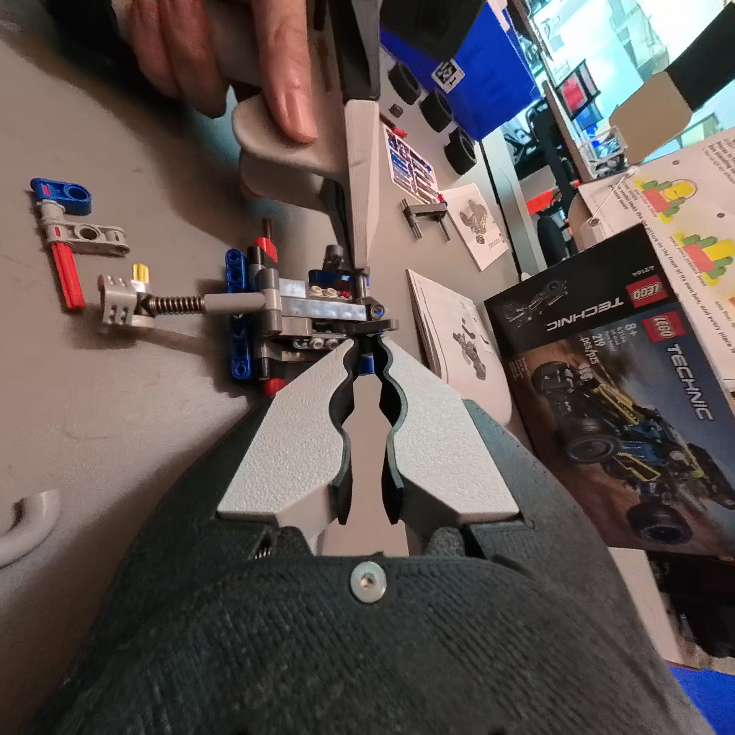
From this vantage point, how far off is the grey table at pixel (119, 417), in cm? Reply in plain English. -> Close to 10.8 cm.
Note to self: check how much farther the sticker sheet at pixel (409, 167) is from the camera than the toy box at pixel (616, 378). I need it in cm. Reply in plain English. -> That's about 6.9 cm.
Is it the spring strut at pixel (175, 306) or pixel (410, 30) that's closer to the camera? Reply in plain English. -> It's the spring strut at pixel (175, 306).
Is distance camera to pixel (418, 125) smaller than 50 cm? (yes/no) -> Yes
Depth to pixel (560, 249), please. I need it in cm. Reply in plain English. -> 204.7 cm.
